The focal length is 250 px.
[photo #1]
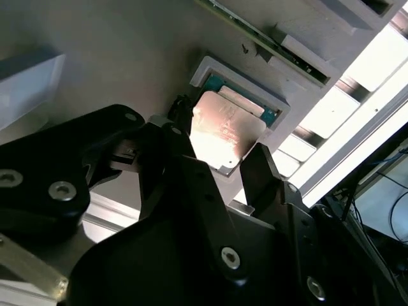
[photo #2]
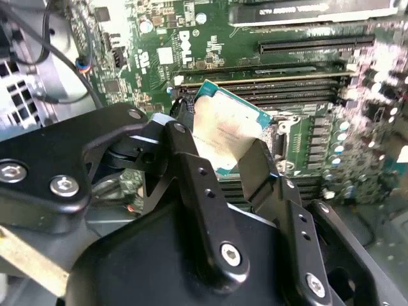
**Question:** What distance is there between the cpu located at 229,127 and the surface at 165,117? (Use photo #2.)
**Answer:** roughly 1.6in

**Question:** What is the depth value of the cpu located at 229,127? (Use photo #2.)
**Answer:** roughly 5.9in

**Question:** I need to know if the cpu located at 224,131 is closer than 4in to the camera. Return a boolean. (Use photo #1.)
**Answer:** false

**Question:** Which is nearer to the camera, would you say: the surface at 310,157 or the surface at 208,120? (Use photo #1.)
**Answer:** the surface at 208,120

